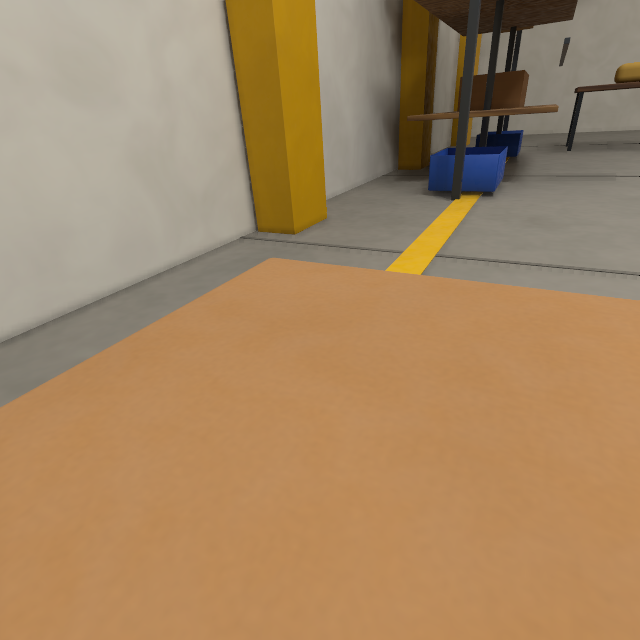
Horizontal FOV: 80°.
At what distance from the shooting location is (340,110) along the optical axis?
2.632 m

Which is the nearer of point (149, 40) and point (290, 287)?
point (290, 287)

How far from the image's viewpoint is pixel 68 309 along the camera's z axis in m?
1.244

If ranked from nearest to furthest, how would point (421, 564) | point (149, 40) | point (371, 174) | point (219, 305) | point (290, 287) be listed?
point (421, 564), point (219, 305), point (290, 287), point (149, 40), point (371, 174)

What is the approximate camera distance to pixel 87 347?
1.038 m

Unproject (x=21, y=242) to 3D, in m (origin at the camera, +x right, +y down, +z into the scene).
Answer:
(-0.862, -0.224, 1.096)

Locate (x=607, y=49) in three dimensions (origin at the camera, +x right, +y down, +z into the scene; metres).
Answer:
(4.585, -4.314, 6.050)

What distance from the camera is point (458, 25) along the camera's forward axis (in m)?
3.321

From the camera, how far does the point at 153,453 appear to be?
0.215 m

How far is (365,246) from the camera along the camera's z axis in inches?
65.94

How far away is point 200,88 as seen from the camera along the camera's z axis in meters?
1.559

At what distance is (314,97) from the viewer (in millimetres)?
1865

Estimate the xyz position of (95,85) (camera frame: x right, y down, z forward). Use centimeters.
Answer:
(-71.0, -74.2, 120.1)

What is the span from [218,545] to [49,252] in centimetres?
130.9

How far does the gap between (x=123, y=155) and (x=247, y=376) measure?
136.6 centimetres

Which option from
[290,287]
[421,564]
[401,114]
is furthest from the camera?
[401,114]

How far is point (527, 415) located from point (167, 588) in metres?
0.202

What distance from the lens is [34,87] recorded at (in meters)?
1.061

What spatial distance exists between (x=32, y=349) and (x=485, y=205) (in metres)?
2.245

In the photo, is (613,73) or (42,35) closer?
(42,35)

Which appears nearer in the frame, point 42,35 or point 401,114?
point 42,35

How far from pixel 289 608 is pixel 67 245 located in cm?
137.2
